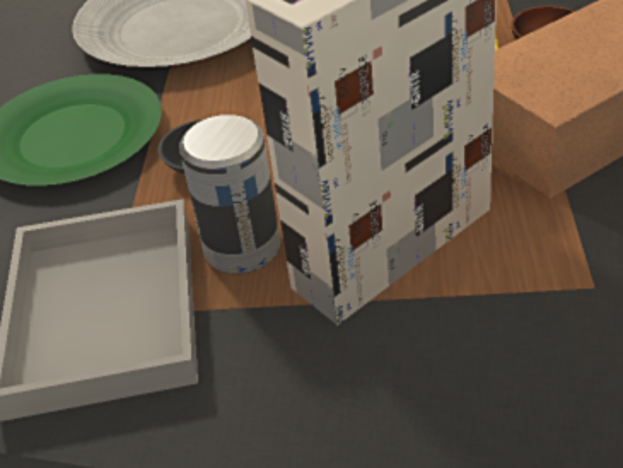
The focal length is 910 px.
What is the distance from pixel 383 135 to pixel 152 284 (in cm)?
24.8

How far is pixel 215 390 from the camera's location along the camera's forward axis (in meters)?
0.687

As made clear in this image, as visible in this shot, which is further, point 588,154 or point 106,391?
point 588,154

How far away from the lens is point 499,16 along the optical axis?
1031mm

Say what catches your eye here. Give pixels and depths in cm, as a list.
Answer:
- box (379,103): 62.0 cm
- can (231,193): 70.5 cm
- plate (67,128): 94.1 cm

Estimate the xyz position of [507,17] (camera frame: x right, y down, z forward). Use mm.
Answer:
(228, -250, 1027)

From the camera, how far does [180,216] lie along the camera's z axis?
2.587 feet

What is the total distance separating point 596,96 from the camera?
768mm

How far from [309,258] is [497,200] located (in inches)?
8.05

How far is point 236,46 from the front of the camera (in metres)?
1.036

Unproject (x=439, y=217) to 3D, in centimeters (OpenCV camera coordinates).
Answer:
(10.5, -1.3, 74.4)

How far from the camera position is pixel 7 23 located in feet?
3.704

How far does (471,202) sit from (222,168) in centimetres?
22.0

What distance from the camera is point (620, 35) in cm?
83.4

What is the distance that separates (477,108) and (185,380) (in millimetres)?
303

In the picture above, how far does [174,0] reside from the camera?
112.3 centimetres
